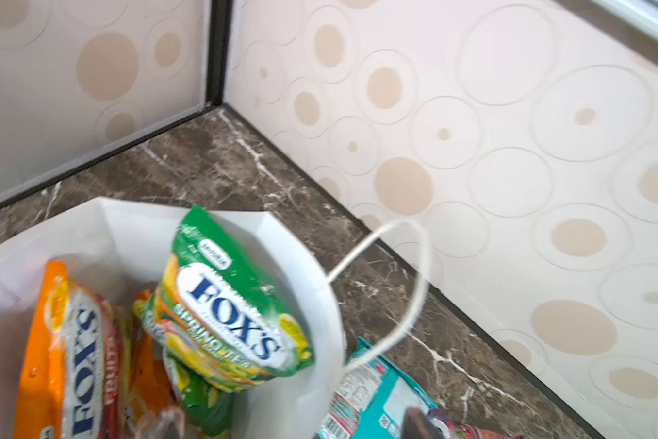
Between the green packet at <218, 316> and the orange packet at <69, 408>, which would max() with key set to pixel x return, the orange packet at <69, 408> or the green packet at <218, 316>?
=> the green packet
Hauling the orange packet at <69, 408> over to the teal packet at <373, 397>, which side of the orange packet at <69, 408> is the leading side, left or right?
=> right
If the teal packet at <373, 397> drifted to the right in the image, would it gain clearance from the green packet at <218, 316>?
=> yes
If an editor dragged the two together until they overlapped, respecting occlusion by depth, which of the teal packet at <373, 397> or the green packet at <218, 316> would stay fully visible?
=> the green packet
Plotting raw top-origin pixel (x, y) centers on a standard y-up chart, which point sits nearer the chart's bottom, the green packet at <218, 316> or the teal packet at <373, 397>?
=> the green packet
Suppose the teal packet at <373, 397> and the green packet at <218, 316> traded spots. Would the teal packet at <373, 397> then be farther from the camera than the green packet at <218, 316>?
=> no
